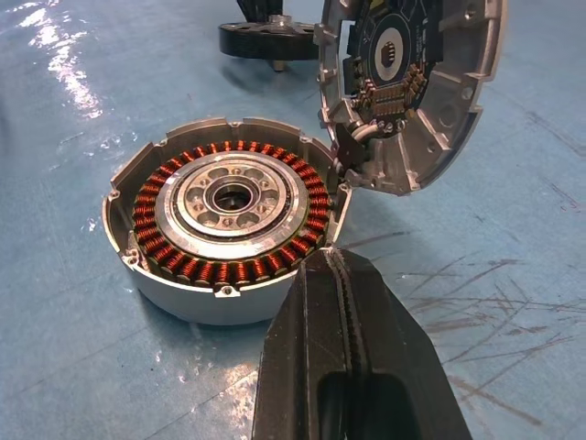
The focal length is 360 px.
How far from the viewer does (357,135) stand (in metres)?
0.14

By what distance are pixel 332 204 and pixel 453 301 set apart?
6.5 centimetres

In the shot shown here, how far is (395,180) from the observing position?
12.0 centimetres

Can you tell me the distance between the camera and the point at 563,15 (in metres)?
0.33

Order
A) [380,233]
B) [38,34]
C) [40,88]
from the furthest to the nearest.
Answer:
[38,34] > [40,88] > [380,233]

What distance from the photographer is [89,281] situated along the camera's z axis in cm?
15.3

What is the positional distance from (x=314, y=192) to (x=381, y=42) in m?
0.06

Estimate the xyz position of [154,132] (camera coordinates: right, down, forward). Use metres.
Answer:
(-0.082, -0.054, 0.217)

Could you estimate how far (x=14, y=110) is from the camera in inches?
9.03

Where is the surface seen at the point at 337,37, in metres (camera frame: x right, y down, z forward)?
(0.019, -0.075, 0.147)

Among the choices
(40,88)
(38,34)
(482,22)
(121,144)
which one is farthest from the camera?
(38,34)

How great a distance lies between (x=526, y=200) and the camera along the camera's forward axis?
0.19 metres

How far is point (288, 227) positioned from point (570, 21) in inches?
14.37

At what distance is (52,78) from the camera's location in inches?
9.99

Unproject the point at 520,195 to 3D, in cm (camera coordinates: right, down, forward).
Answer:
(12.0, -1.4, 18.8)

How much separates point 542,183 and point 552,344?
0.308 ft

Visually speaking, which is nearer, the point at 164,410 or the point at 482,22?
the point at 482,22

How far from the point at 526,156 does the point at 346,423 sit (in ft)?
0.67

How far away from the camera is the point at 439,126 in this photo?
9.9 centimetres

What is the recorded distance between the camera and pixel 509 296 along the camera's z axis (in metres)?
0.15

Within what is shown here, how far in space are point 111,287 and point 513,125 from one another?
0.802 ft

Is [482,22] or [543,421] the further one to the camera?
[543,421]

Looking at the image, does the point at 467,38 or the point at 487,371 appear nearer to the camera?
the point at 467,38
